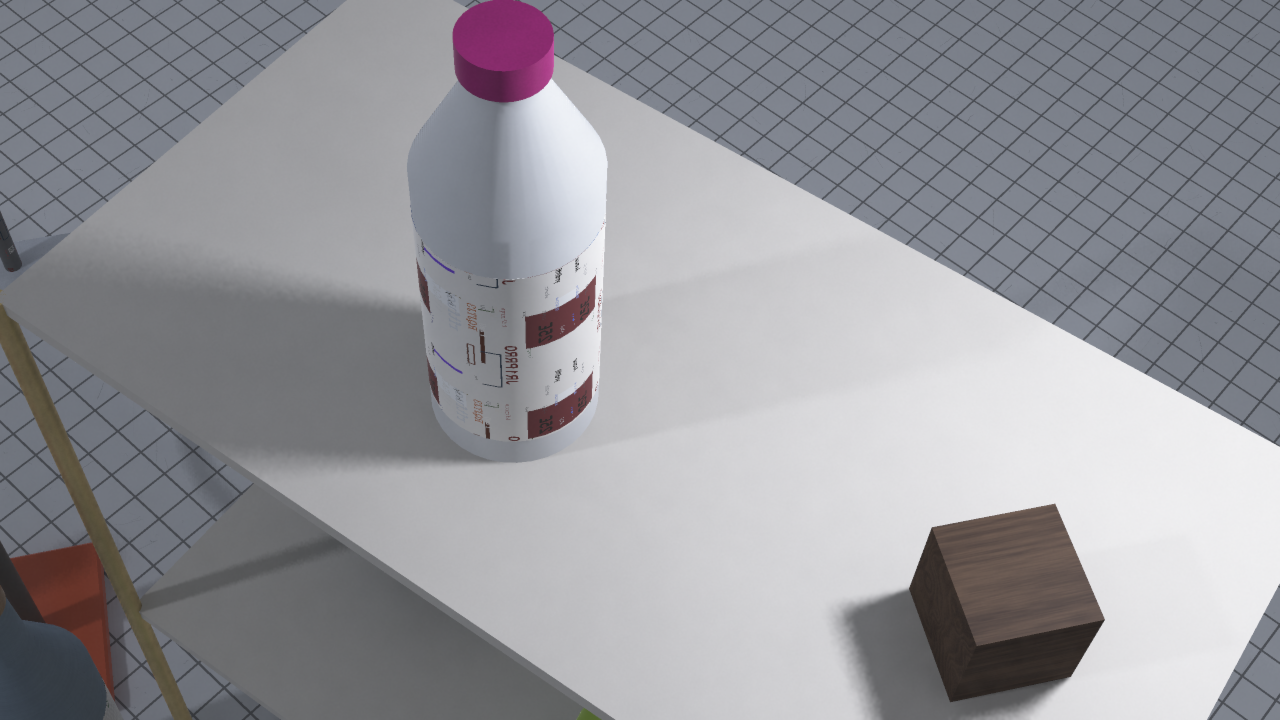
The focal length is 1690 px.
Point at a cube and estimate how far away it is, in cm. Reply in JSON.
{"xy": [1004, 602], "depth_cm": 56.1}
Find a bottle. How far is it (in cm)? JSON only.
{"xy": [509, 243], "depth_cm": 52.9}
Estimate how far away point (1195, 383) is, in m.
1.345
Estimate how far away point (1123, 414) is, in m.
0.661
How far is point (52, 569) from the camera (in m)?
1.192
